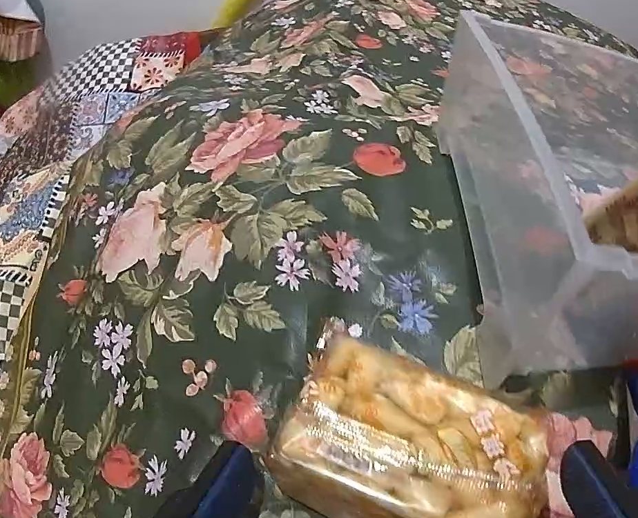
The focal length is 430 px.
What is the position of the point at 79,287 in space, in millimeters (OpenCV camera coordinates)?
(-140, 10, 218)

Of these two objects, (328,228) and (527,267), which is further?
(328,228)

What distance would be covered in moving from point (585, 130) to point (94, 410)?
0.972 feet

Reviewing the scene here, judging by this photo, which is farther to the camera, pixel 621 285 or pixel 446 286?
pixel 446 286

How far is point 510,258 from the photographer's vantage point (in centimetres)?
12.4

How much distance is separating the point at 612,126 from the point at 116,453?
304mm

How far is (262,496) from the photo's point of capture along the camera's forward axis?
115 mm

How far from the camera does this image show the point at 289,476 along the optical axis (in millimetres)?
103

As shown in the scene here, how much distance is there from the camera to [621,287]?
0.276ft

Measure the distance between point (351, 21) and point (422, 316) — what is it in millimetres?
382

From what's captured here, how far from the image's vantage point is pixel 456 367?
145mm

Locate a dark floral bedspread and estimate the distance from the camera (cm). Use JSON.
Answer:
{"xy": [243, 216], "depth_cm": 19.0}

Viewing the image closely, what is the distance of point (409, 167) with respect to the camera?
20.6 centimetres

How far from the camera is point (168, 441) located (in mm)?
136

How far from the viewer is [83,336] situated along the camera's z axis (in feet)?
0.62

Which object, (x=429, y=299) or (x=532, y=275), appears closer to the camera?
(x=532, y=275)

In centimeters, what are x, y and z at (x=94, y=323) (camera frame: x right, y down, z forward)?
(-11.4, 2.6, 19.1)

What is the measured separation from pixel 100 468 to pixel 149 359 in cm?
5.2
